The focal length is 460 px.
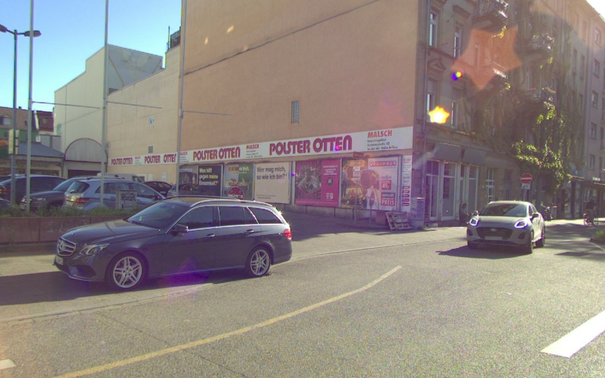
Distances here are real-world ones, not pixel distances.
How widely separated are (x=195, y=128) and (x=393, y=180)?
20639 millimetres

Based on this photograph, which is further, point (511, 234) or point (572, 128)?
point (572, 128)

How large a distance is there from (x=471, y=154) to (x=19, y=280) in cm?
2402

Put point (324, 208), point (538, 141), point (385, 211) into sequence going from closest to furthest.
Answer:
1. point (385, 211)
2. point (324, 208)
3. point (538, 141)

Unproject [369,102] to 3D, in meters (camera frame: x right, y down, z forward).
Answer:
(3.37, -4.24, 24.18)

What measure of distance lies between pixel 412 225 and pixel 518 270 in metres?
10.9

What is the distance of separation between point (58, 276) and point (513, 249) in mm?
13083

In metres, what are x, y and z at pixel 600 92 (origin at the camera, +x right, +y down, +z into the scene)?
(27.37, -8.62, 46.77)

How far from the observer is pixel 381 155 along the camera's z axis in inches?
920

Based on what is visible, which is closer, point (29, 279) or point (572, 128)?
point (29, 279)

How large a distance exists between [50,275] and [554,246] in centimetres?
1502

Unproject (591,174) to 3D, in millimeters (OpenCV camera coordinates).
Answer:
(25719, -1239, 45034)

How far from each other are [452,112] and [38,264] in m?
21.6

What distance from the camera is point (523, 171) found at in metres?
32.7

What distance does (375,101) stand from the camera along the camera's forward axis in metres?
23.9

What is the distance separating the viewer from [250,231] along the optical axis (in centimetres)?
896

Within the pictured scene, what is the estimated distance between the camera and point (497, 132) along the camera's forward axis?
2972cm

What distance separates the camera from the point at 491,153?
1127 inches

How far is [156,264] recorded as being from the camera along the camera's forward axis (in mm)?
7522

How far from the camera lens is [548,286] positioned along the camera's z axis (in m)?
8.52

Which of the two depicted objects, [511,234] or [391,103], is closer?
[511,234]

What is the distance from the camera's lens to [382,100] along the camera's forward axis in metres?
23.6

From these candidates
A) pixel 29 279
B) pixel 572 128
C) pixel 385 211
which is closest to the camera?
pixel 29 279
